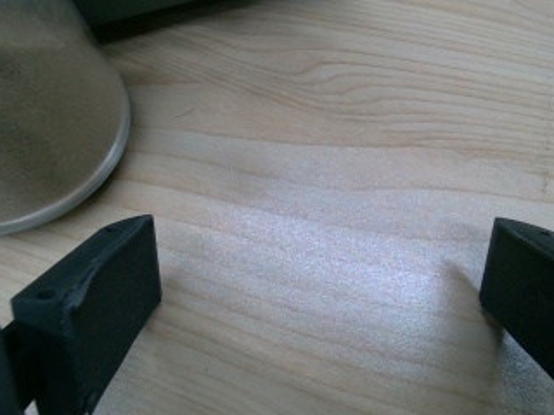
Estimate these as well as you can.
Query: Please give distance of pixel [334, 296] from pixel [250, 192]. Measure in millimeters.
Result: 53 millimetres
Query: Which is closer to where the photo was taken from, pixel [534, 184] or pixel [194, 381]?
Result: pixel [194, 381]
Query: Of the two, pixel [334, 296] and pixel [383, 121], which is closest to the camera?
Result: pixel [334, 296]
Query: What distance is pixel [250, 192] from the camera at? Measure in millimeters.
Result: 151 millimetres
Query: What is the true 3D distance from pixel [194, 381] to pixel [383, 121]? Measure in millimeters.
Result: 127 millimetres
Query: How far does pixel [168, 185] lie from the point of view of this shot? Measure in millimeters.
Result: 155 millimetres
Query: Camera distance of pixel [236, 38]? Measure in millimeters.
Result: 191 millimetres
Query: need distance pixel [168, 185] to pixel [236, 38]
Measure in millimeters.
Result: 88 millimetres
